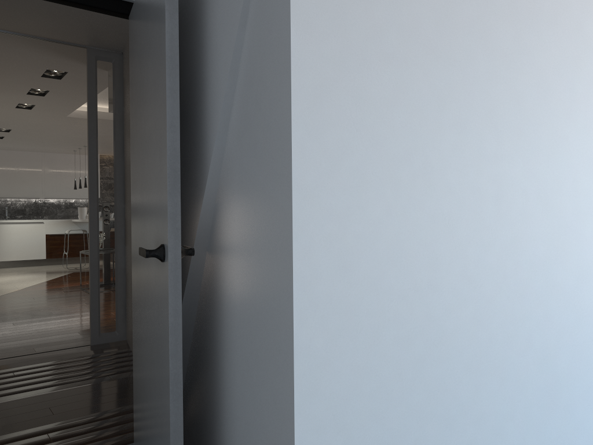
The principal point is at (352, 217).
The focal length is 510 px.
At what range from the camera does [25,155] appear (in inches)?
438

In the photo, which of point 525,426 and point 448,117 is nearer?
point 448,117

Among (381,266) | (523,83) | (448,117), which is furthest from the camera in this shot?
(523,83)

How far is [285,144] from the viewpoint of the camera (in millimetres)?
1216

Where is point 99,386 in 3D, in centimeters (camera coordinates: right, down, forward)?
(-161, 108, 324)

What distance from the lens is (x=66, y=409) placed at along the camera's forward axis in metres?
2.87

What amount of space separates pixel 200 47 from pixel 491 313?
1.30 m

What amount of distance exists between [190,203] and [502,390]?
1246 mm

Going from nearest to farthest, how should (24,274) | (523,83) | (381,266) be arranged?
(381,266), (523,83), (24,274)

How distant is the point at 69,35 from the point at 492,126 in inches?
149

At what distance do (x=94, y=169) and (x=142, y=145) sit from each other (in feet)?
8.48

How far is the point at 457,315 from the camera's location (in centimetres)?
145

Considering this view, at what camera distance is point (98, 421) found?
2694 millimetres

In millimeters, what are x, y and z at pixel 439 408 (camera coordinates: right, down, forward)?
(242, 530, 1417)

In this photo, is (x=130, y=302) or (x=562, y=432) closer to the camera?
(x=562, y=432)

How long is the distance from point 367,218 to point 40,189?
1223 cm

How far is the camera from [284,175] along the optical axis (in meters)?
1.23

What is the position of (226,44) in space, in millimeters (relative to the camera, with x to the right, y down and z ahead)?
(-380, -522, 1541)

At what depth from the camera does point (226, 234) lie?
168 cm

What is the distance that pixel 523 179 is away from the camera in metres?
1.59

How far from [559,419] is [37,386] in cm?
316

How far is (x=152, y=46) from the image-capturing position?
184 cm
